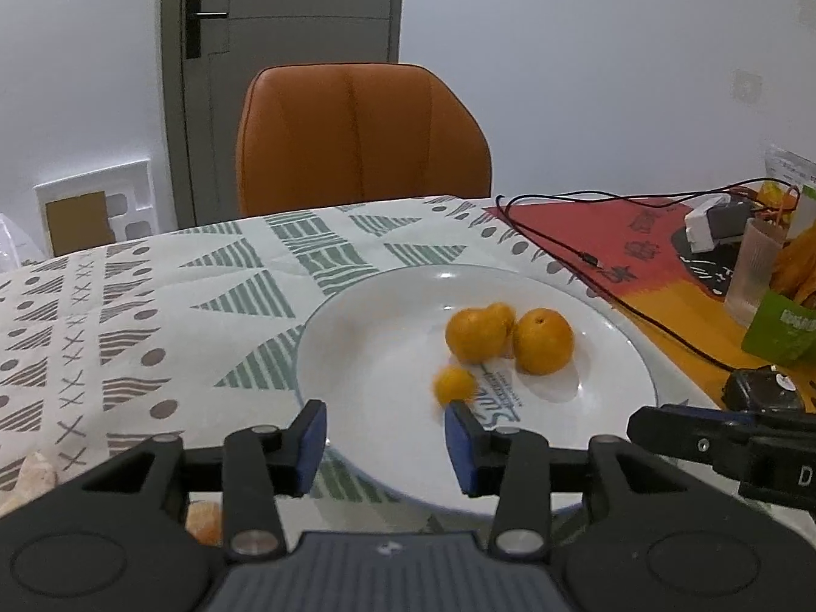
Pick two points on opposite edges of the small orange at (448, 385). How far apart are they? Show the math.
Physical size ≈ 2.5 cm
Edge pixels: (432, 389), (475, 379)
Size in pixels = √((475 - 432)² + (389 - 379)²) = 44 px
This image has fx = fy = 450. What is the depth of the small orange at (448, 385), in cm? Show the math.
Distance from the camera = focal length × physical size / size in pixels = 450 × 2.5 / 44 = 25.6 cm
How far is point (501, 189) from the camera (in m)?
1.238
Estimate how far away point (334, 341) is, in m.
0.264
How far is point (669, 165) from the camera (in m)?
0.729
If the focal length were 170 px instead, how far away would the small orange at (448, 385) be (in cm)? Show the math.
Distance from the camera = focal length × physical size / size in pixels = 170 × 2.5 / 44 = 9.7 cm
